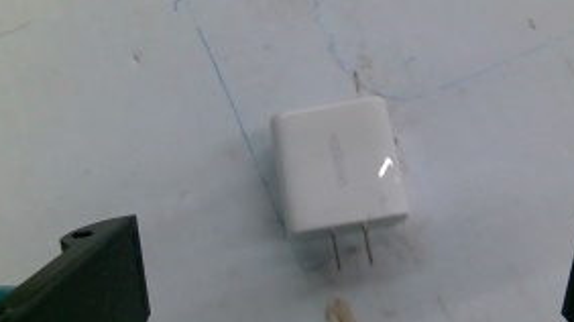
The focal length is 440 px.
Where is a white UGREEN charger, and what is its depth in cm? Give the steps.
Pixel: (338, 159)
Endpoints: (282, 195), (400, 174)
Apparent size = √((400 − 282)² + (195 − 174)²) = 120 px
Real size ≈ 4.6 cm
Distance from the camera = focal length × real size / apparent size = 440 × 4.6 / 120 = 16.9 cm
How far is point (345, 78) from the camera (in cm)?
20.4
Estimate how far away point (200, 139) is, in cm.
20.0
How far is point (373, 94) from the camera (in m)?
0.202
